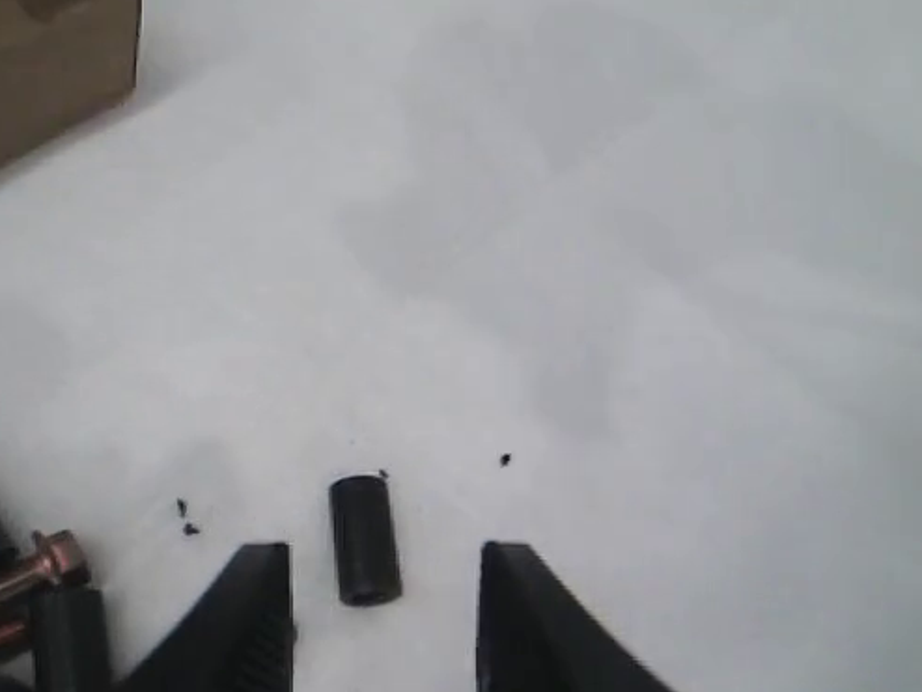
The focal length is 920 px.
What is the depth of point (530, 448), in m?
0.299
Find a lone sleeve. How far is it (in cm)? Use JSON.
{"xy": [363, 541], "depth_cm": 25.3}
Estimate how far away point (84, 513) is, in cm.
24.9
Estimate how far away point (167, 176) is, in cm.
31.2
